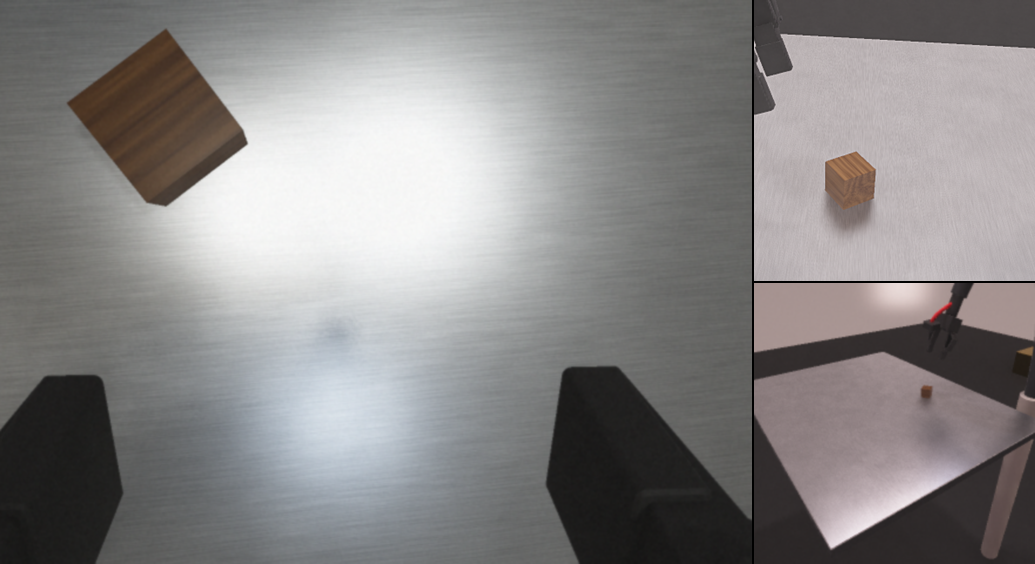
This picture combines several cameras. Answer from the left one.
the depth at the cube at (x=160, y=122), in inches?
Close to 8 inches.
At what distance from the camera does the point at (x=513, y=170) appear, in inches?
I'd say 10 inches.
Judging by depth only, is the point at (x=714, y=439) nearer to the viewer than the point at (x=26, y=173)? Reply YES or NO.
NO
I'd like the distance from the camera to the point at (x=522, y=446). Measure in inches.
Approximately 10 inches.
